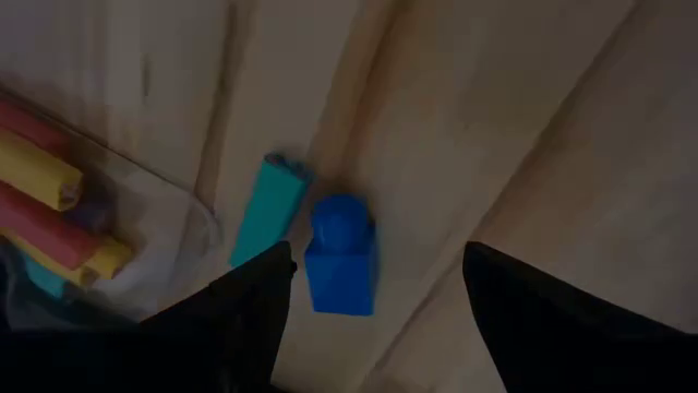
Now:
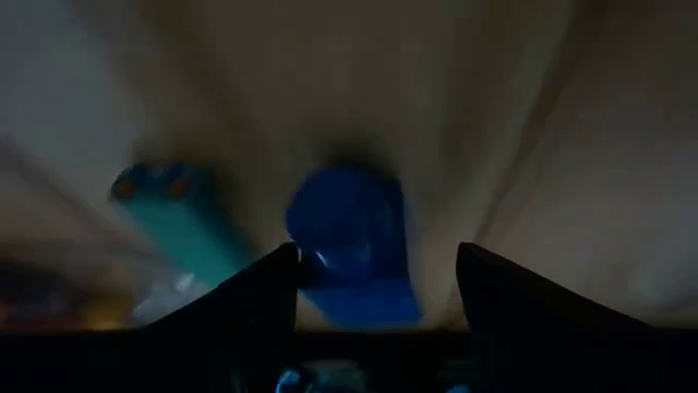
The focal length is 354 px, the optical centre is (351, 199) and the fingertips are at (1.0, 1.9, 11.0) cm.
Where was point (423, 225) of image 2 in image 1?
[383, 276]
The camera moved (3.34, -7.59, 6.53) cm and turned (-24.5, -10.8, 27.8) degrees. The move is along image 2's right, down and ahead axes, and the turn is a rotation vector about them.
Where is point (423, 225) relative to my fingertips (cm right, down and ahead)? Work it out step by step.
Same point in image 1: (383, 276)
Lens distortion: small
Without the rotation = (383, 276) rotated by (24.5, 10.8, -27.8) degrees = (448, 86)
Shift in y = 86 − 225 = -139 px
Pixels from centre = 86 − 199 = -113 px
Depth = (focal length × move down − pixels from centre × move ahead) ÷ shift = (354 × (-7.59) − (-113) × 6.53) ÷ (-139) = (-2686.86 − (-737.89)) ÷ (-139) = -1948.97 ÷ (-139) = 14.0 cm
Right of the camera = (x − centre x) × depth ÷ focal length = (423 − 351) × 14.0 ÷ 354 = 2.8 cm
Down from the camera = (y − centre y) × depth ÷ focal length = (225 − 199) × 14.0 ÷ 354 = 1.0 cm
Offset = (right, down, depth) − fingertips = (2.8, 1.0, 14.0) − (1.0, 1.9, 11.0) = (1.8, -0.9, 3.0) cm
Between the fingers? no
